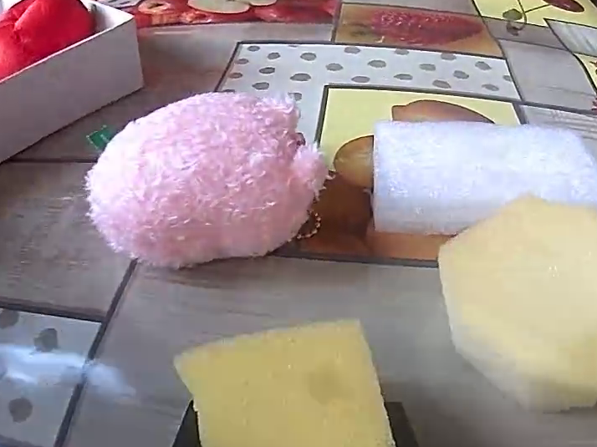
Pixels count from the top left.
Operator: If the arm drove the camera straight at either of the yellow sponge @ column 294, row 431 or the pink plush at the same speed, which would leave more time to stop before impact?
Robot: the pink plush
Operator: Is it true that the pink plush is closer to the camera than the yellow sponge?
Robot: no
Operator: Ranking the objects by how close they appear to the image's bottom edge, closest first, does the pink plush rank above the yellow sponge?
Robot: no
